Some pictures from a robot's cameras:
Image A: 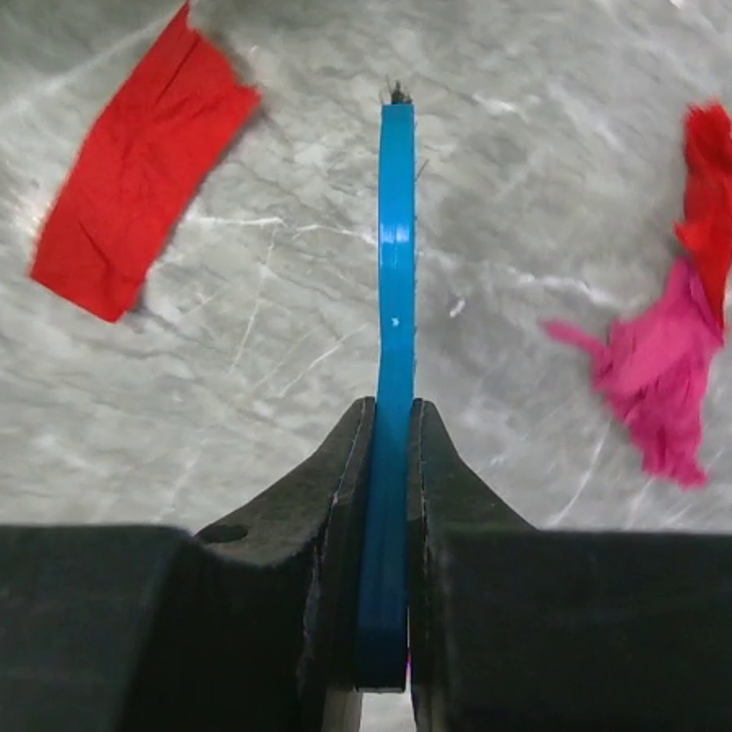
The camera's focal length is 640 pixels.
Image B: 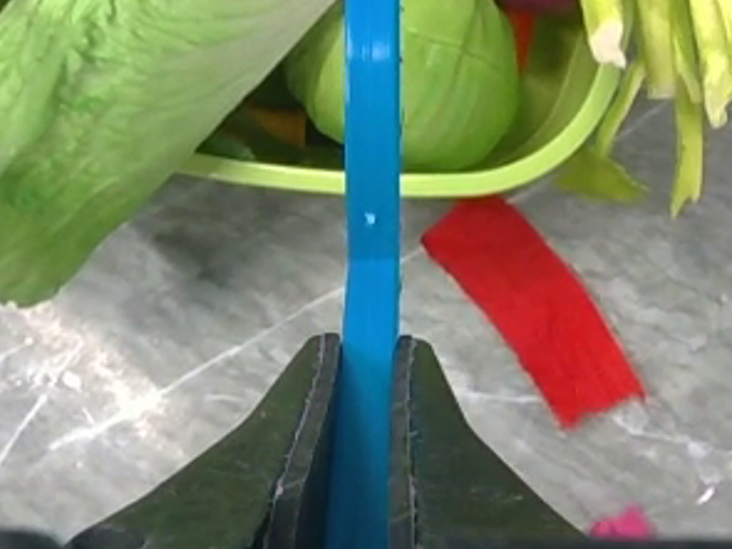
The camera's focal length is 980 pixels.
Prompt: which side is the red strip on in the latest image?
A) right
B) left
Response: A

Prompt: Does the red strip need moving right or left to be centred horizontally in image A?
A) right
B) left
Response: A

